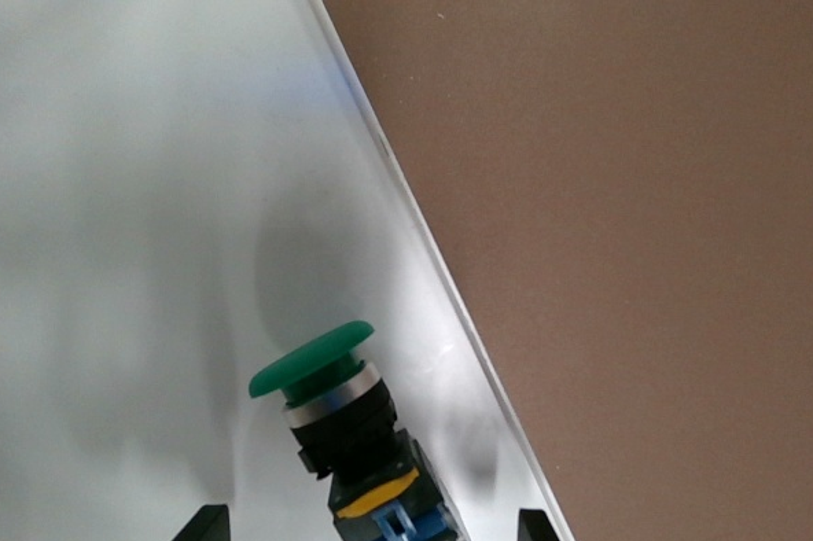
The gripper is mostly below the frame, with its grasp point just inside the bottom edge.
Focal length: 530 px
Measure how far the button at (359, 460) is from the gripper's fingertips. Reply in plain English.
approx 34 mm
